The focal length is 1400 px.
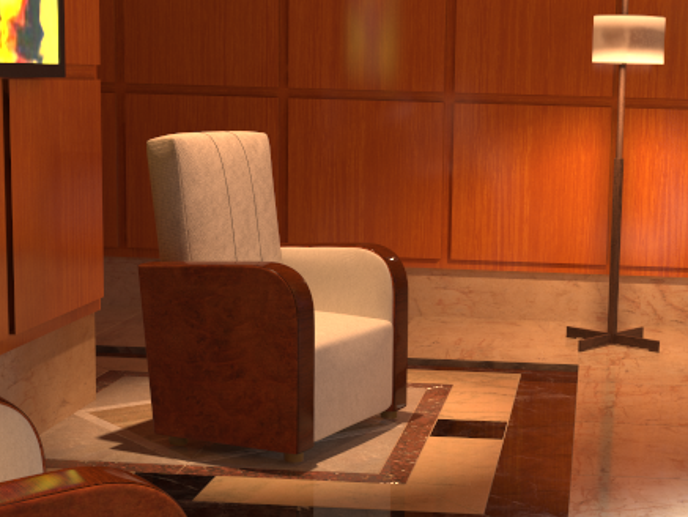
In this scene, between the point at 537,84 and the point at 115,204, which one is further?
the point at 115,204

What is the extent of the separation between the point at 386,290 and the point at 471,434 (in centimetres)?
55

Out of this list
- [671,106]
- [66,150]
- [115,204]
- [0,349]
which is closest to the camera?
[0,349]

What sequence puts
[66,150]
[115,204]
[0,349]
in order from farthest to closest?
1. [115,204]
2. [66,150]
3. [0,349]

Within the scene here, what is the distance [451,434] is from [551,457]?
1.36ft

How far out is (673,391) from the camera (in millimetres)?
5215

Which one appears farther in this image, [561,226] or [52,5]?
[561,226]

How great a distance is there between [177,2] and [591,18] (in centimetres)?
198

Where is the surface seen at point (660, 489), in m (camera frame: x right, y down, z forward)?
(0.91, 0.67, 3.95)

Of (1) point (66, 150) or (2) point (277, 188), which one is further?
(2) point (277, 188)

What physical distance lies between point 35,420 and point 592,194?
3.08 metres

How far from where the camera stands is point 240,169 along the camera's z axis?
15.2ft

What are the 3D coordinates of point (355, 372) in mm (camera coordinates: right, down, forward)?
(37, 361, 4430)

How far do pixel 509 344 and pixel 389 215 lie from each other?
100cm

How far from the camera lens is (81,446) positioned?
175 inches

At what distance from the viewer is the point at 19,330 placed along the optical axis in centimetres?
431

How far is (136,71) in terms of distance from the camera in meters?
6.91

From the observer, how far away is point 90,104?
483 cm

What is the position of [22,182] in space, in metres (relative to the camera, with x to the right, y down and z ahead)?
(-0.95, -0.23, 4.30)

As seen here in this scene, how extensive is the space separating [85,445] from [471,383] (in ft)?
5.14

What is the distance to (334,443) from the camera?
176 inches

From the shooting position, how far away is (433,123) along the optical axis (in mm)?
6682

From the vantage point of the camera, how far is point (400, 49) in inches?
262
